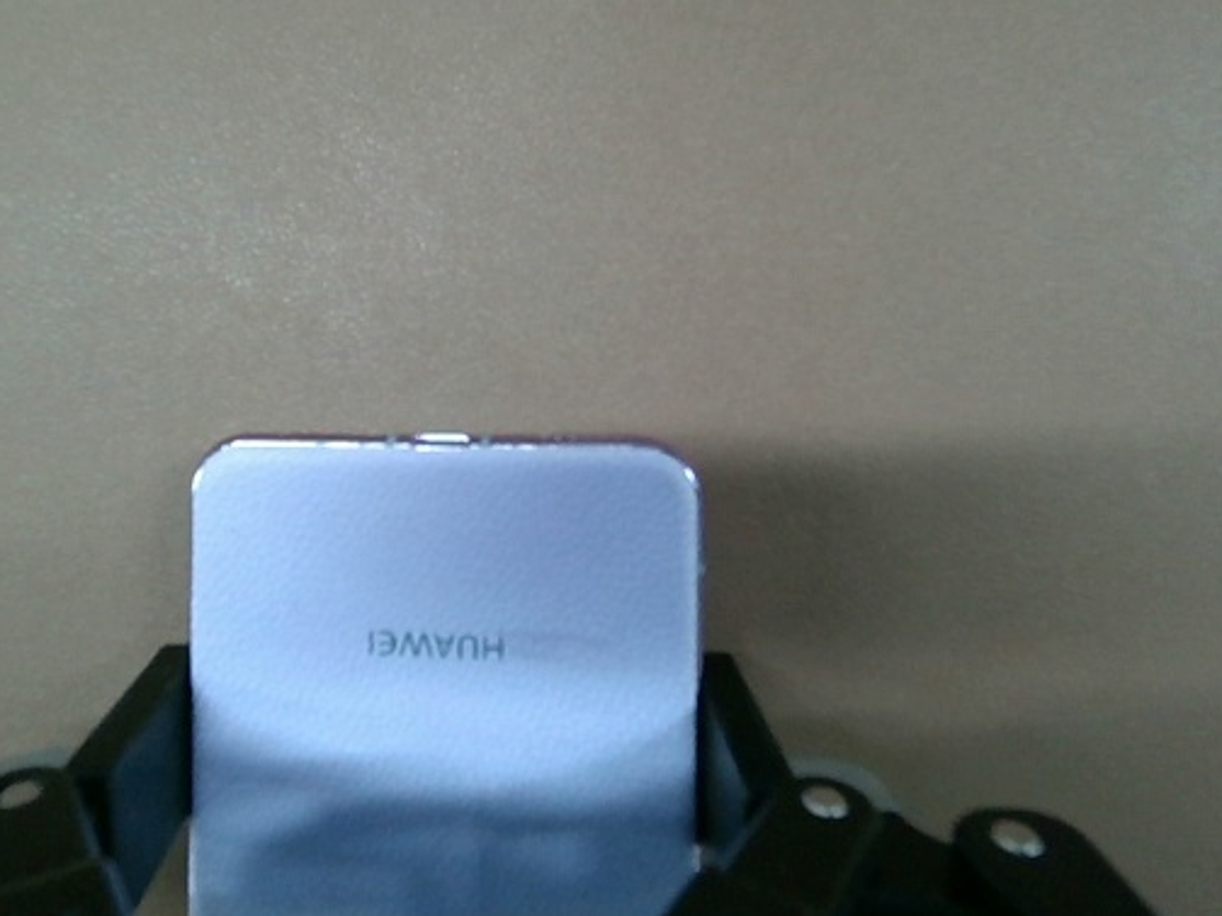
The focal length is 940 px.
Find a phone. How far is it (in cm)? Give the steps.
Position in the image: (445, 625)
Edges: (193, 679), (698, 679)
Apparent span = 698 - 193 = 505 px
Actual span ≈ 7.2 cm
Distance from the camera = focal length · actual span / apparent span = 940 · 7.2 / 505 = 13.4 cm
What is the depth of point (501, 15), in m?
0.156
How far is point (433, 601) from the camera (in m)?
0.132
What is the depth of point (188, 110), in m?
0.157
